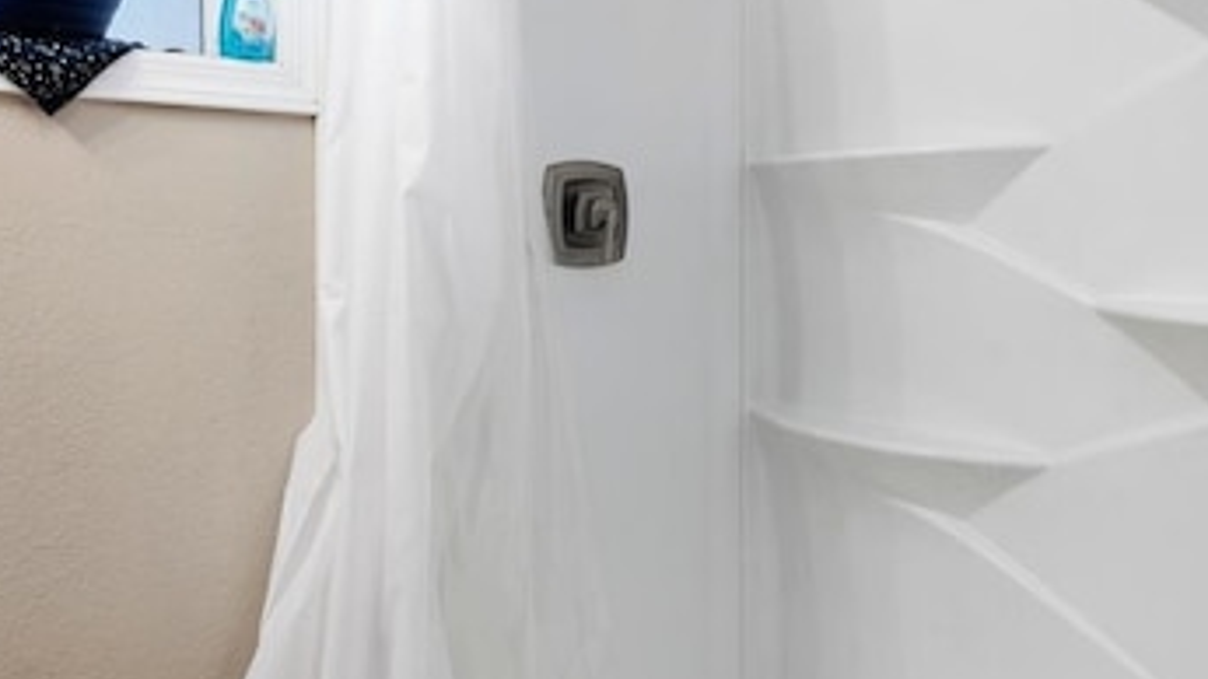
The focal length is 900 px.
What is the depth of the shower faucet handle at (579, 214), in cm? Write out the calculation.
Edge pixels: (584, 160), (584, 269)
Real size ≈ 17.8 cm
Apparent size = 269 - 160 = 109 px
Distance = focal length × real size / apparent size = 900 × 17.8 / 109 = 147.0 cm
